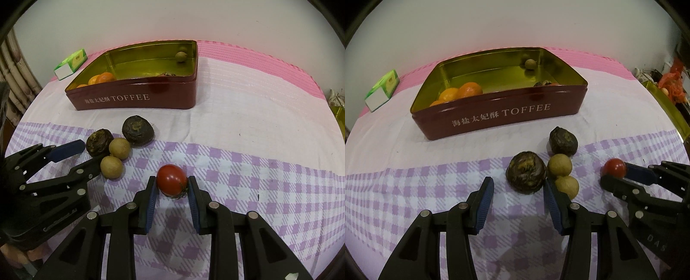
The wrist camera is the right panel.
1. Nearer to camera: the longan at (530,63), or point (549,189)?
point (549,189)
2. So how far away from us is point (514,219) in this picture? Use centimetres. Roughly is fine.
11 centimetres
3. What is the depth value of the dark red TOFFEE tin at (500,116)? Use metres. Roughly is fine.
0.15 metres
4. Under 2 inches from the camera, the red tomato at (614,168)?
nope
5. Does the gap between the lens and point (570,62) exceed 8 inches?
yep
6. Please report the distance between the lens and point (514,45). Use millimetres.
359 millimetres
